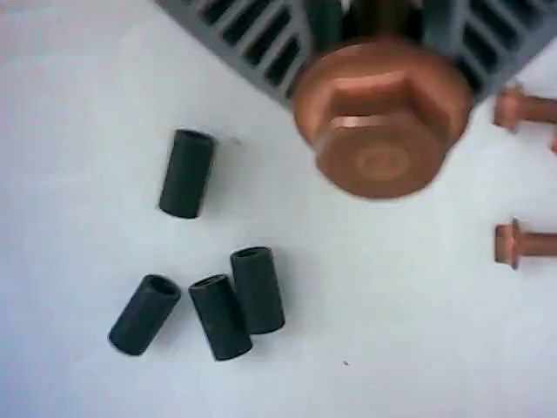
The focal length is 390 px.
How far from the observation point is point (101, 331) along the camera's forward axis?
28.5 centimetres

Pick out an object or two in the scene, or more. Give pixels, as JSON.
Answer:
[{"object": "copper bolt", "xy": [379, 121]}]

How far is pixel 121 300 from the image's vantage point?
290 millimetres

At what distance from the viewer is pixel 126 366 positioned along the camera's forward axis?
285mm

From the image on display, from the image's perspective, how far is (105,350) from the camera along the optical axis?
0.284m

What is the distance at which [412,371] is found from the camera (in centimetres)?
32.0
